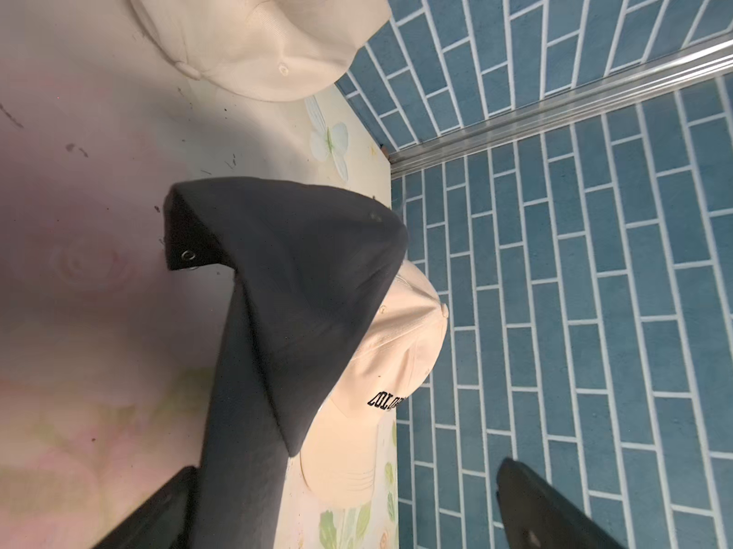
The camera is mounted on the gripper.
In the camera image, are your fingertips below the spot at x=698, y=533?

no

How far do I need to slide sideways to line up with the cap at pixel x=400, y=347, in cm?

right by 4.8

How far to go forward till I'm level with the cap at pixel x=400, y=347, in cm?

19.1

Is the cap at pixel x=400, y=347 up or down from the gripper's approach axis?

down

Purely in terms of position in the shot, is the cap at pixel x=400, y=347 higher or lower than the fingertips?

higher

